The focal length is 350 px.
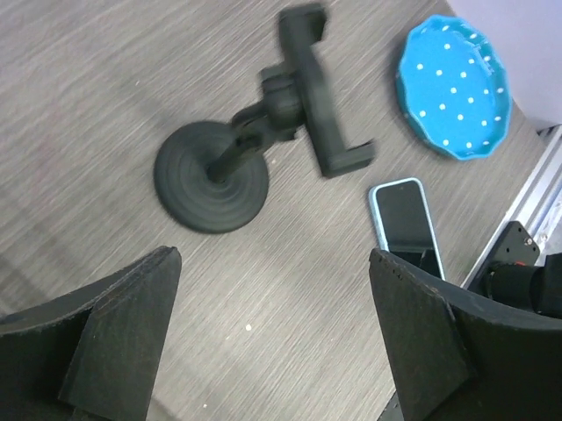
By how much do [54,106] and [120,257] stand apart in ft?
0.472

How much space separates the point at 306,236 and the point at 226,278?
98 millimetres

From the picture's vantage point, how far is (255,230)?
355 mm

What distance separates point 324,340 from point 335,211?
142 millimetres

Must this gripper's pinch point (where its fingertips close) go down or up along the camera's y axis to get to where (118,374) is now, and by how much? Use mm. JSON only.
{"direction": "down", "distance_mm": 25}

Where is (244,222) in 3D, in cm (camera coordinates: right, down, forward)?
(-3.7, 1.0, 34.0)

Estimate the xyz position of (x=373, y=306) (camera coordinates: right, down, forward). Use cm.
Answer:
(10.6, 10.9, 39.9)

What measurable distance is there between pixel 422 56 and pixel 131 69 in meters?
0.358

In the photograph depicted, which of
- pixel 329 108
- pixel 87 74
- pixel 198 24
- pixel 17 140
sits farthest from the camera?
pixel 198 24

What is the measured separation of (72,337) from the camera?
0.228 feet

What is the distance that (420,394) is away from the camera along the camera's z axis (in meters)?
0.096

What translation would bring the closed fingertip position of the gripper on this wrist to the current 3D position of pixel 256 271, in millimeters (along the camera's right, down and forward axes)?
(-22, 42, 202)

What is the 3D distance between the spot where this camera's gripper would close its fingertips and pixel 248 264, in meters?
0.205

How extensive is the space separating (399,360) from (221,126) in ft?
0.934

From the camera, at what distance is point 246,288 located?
34.6 centimetres

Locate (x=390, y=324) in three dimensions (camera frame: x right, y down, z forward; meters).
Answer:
(0.038, 0.039, 0.120)

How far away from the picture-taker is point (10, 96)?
0.941 ft

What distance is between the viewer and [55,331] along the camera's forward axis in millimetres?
64

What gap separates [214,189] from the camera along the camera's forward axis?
0.328 meters

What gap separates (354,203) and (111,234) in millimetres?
257

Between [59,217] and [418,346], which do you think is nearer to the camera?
[418,346]

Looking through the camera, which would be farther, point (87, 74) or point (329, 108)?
point (87, 74)

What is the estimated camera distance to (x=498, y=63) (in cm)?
48.8

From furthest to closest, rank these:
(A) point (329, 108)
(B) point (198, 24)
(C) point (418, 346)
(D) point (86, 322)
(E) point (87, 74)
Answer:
(B) point (198, 24) → (E) point (87, 74) → (A) point (329, 108) → (C) point (418, 346) → (D) point (86, 322)

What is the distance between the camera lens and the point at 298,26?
0.150 meters

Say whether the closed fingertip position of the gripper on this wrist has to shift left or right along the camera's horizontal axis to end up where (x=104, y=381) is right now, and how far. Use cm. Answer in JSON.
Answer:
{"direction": "left", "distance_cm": 4.0}

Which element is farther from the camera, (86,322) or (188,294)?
(188,294)
